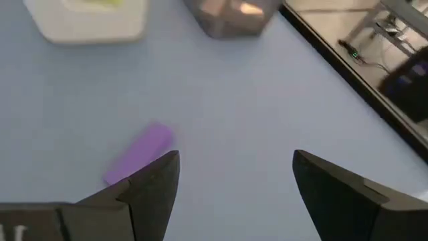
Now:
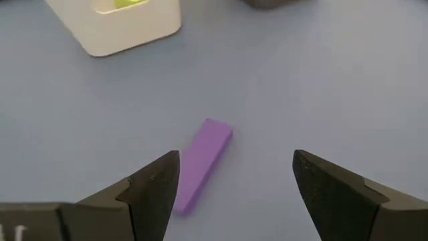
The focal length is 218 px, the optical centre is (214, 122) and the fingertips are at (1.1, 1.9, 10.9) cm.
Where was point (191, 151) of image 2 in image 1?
[133, 148]
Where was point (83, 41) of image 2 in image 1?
[44, 28]
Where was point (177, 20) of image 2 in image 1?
[139, 28]
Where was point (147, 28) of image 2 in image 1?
[110, 29]
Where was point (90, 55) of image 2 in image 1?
[48, 42]
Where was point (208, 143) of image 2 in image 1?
[151, 141]
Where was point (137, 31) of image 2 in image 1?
[100, 30]
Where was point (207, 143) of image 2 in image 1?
[150, 141]
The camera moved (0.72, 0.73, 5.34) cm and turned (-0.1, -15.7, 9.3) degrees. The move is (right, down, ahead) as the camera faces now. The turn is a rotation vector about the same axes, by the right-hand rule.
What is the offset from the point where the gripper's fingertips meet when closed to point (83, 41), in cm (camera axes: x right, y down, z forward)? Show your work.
In image 1: (44, 28)
Lens distortion: small
Without the rotation = (44, 28) rotated by (0.1, 15.7, -9.3) degrees = (114, 62)
Disparity in x = 114 − 83 = 31 px
Pixels from centre = 114 − 214 = -100 px
Depth = (focal length × move right − pixels from centre × move ahead) ÷ disparity = (218 × 0.72 − (-100) × 5.34) ÷ 31 = (156.96 − (-534)) ÷ 31 = 690.96 ÷ 31 = 22.3 cm
Right of the camera ≈ -13.6 cm
Down from the camera ≈ -8.3 cm
From the fingertips = (right, down, depth) − fingertips = (-13.6, -8.3, 22.3) − (1.1, 1.9, 10.9) = (-14.7, -10.2, 11.4) cm
Is that point where the fingertips would close? no
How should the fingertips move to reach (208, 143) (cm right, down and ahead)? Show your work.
In image 1: (151, 141)
Lens distortion: small
Without the rotation = (151, 141) rotated by (0.1, 15.7, -9.3) degrees = (216, 145)
Disparity in x = 216 − 208 = 8 px, too small to triangulate
Estimated depth ≈ 17.3 cm
Right of the camera = (x − centre x) × depth ÷ focal length = (208 − 214) × 17.3 ÷ 218 = -0.5 cm
Down from the camera = (y − centre y) × depth ÷ focal length = (143 − 122) × 17.3 ÷ 218 = 1.7 cm
From the fingertips = (right, down, depth) − fingertips = (-0.5, 1.7, 17.3) − (1.1, 1.9, 10.9) = (-1.6, -0.2, 6.4) cm
Is that point where the fingertips would close? no
